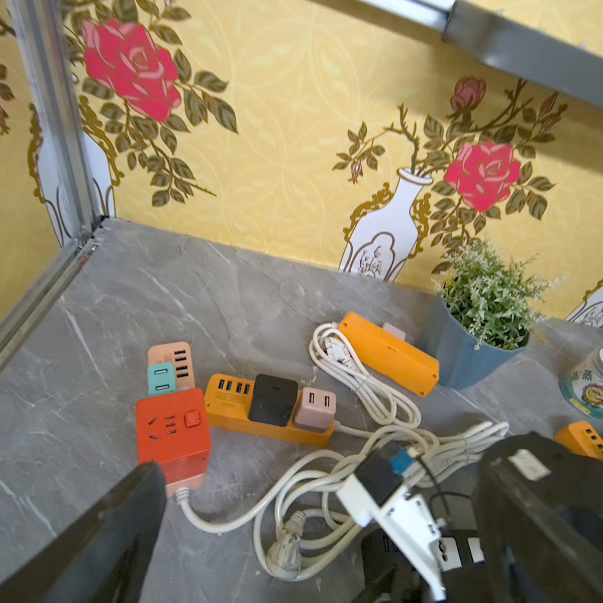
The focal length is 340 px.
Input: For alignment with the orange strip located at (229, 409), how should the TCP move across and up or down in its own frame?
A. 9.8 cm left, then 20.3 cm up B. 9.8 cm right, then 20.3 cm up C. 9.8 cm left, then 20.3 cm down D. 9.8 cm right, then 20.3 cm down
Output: C. 9.8 cm left, then 20.3 cm down
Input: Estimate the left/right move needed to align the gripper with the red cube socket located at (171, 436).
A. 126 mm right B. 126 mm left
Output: B. 126 mm left
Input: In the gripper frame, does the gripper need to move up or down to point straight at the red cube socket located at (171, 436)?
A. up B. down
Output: B. down
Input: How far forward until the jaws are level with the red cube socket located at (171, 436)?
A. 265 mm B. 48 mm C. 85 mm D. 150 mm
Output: D. 150 mm
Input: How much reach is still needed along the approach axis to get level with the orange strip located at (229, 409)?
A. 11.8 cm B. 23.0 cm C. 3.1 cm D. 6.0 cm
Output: B. 23.0 cm
